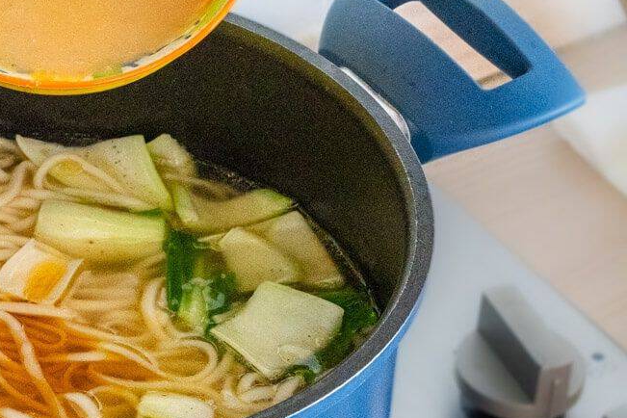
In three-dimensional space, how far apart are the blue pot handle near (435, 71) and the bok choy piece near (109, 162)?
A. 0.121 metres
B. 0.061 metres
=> A.
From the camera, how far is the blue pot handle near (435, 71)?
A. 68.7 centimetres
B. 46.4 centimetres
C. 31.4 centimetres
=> A.
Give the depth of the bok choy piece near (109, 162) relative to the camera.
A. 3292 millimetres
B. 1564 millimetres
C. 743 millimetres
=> C.
